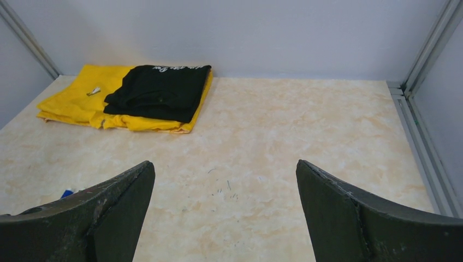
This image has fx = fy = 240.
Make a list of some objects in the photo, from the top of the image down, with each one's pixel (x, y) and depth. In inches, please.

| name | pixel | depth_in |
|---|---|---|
| black cloth | [147, 91] | 26.4 |
| yellow cloth | [82, 103] | 27.9 |

